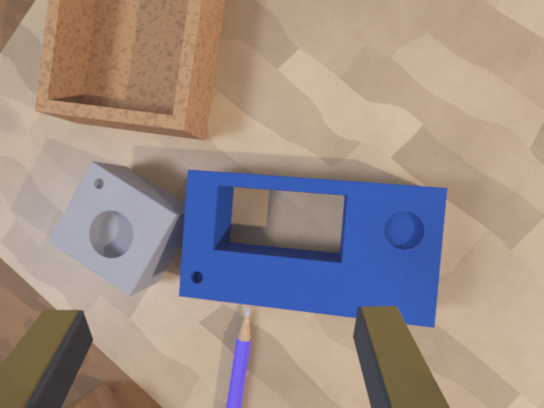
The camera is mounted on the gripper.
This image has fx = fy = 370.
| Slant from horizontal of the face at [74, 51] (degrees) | 90 degrees |
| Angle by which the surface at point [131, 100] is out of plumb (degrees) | 90 degrees |
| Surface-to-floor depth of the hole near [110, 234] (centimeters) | 1.0 centimeters |
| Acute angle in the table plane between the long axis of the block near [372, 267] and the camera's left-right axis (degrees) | 5 degrees |
